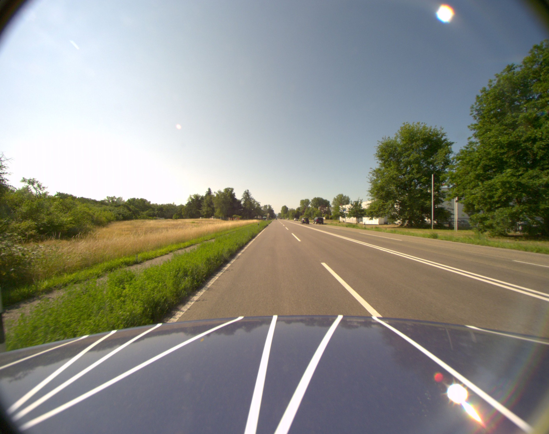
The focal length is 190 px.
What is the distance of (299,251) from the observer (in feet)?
30.1

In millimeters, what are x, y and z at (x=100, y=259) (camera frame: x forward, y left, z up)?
(7137, 6463, -1502)

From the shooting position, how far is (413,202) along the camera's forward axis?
26.1 meters

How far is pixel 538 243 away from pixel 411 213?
14890mm

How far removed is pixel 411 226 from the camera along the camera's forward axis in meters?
29.1

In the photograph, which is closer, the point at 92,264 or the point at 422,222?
the point at 92,264

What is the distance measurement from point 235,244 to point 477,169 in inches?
780

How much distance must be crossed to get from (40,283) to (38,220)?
21.2 m

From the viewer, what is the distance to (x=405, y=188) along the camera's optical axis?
1138 inches

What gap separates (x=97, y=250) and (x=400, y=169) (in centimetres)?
3534

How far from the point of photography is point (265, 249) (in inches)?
398

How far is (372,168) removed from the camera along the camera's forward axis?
3109cm

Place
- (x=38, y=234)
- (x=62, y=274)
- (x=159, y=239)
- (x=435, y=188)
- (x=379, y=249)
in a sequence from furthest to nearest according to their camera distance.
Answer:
(x=435, y=188) > (x=38, y=234) > (x=159, y=239) > (x=379, y=249) > (x=62, y=274)

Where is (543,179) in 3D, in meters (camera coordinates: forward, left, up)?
(12.96, -17.99, 2.68)

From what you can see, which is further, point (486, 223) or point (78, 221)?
point (78, 221)

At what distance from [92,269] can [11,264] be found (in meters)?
2.00

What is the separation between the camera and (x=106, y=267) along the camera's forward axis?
6378mm

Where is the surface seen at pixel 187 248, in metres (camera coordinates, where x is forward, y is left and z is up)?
(11.49, 5.23, -1.74)

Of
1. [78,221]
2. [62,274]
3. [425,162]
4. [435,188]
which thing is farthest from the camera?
[425,162]

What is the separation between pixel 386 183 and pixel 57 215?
128ft

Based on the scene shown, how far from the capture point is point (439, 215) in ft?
82.3

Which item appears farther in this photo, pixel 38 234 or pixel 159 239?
pixel 38 234

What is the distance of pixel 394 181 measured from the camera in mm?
26229
